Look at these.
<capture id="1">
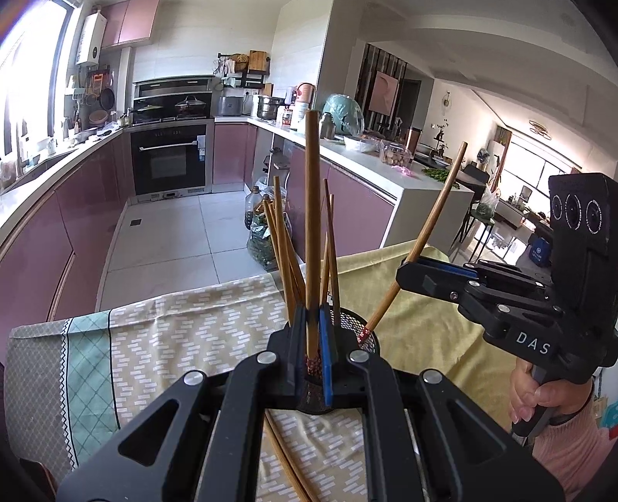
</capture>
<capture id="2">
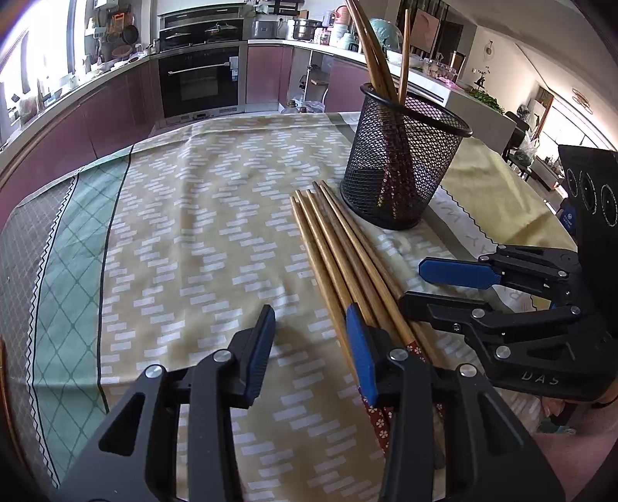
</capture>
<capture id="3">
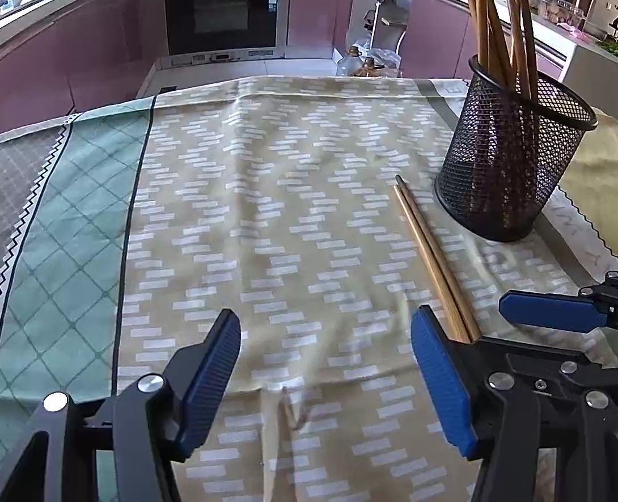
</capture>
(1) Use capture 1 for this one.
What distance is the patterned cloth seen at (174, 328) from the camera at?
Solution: approx. 0.9 feet
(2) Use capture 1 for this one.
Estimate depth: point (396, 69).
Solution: approx. 9.3 feet
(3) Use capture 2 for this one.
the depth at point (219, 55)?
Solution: approx. 4.8 feet
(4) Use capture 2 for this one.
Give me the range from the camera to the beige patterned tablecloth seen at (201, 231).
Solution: approx. 0.5 feet
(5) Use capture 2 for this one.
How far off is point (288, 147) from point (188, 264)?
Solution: approx. 0.6 feet
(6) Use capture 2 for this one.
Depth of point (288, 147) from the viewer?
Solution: approx. 0.8 feet
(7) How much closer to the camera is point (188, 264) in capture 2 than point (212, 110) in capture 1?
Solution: 6.1 feet
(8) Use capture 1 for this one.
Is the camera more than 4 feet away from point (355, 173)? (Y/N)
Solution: N
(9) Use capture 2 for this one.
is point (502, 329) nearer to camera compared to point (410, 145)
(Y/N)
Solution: Y
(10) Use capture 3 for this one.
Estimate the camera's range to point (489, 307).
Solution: approx. 0.6 feet
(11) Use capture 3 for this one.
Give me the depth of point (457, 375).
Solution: approx. 0.3 feet
